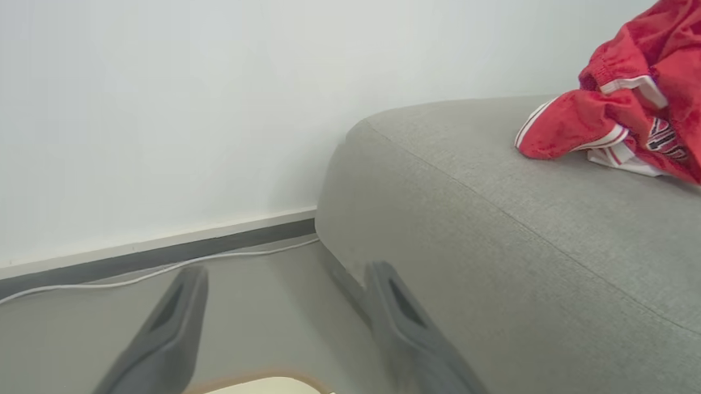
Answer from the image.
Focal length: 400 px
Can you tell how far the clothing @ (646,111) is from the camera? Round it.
About 48 cm.
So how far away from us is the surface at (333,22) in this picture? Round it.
About 71 cm.
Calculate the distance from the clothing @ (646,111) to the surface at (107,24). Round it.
About 66 cm.
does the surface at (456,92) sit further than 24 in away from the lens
Yes.
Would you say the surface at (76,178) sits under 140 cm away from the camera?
Yes.
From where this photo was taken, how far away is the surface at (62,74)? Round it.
About 51 cm.
